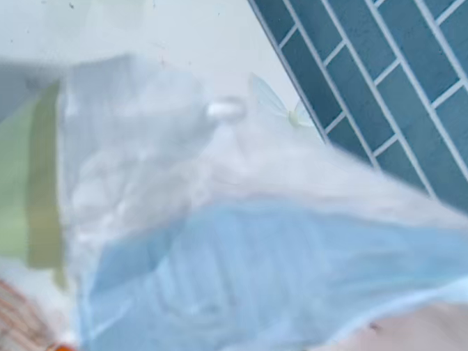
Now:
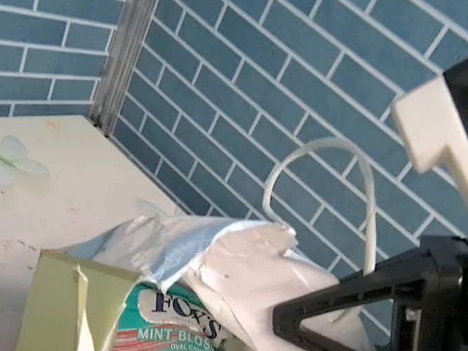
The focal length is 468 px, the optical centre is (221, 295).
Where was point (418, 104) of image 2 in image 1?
moved
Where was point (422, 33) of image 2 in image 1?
out of view
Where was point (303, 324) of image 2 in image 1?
moved
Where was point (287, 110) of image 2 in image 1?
out of view
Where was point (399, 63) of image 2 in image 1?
out of view
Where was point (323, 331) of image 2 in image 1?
moved
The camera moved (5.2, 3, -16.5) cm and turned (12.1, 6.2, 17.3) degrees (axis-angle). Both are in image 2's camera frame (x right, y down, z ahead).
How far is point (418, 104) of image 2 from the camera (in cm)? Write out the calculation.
Same point in image 1: it moved, so can't triangulate
Depth by eye ≈ 18.7 cm
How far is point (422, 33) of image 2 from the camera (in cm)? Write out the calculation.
Same point in image 1: out of view, so can't triangulate
Depth by eye ≈ 56.5 cm
